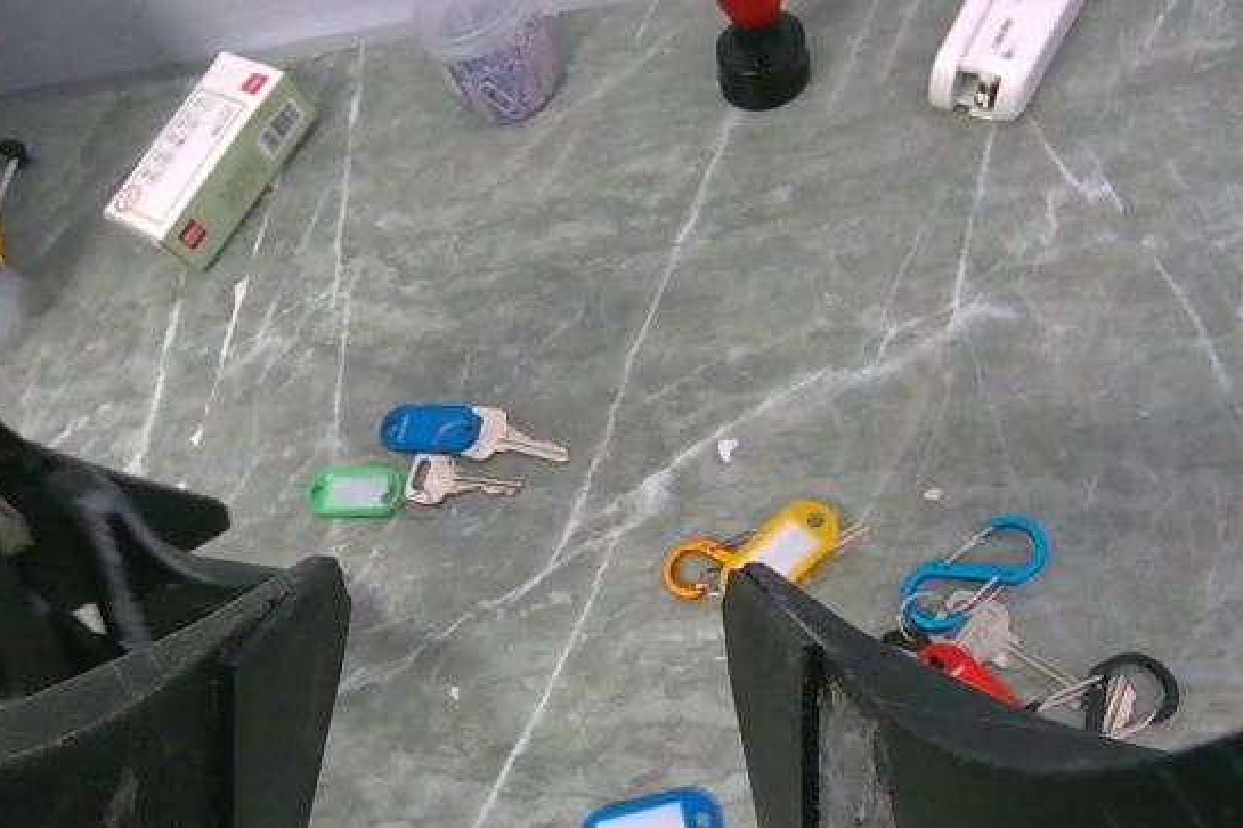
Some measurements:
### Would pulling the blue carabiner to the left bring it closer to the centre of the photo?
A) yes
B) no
A)

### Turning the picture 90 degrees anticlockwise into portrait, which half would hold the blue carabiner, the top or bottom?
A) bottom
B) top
B)

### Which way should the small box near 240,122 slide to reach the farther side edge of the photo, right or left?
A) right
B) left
A)

